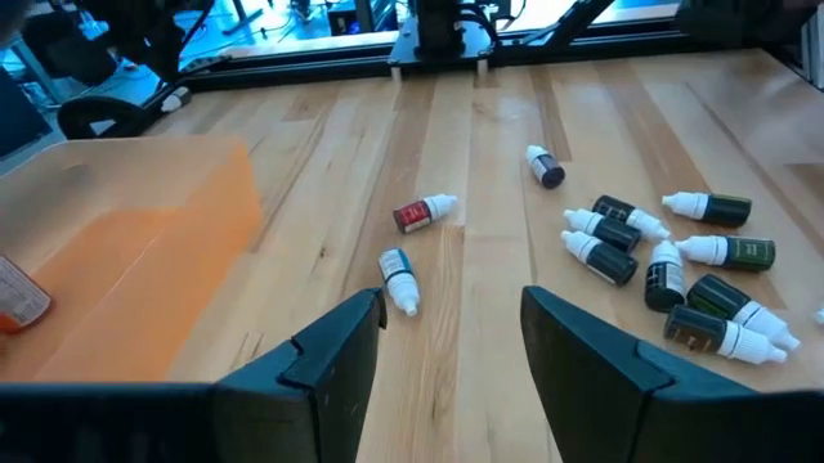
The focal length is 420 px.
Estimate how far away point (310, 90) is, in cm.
53.7
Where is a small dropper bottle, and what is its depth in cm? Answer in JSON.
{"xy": [708, 333], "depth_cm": 20.1}
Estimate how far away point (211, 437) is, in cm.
3.6
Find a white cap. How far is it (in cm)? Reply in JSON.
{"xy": [582, 219], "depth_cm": 27.4}
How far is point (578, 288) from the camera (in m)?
0.25
